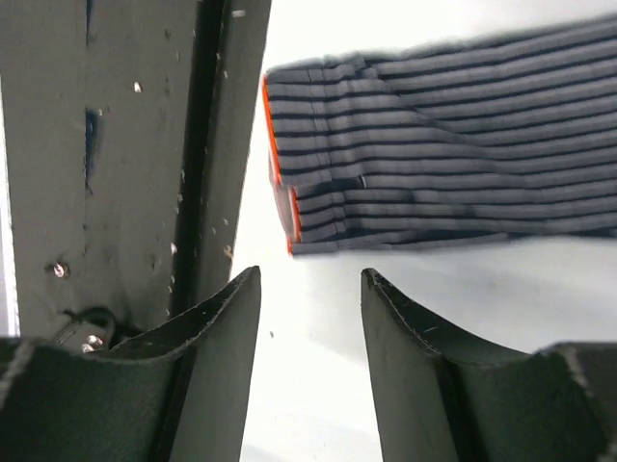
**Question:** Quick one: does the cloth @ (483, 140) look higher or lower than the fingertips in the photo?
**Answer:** Higher.

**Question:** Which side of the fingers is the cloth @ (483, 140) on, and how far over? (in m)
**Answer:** 0.07 m right.

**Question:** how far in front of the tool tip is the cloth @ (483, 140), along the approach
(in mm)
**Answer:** Roughly 47 mm.

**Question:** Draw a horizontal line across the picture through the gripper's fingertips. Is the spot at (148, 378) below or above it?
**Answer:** Below.

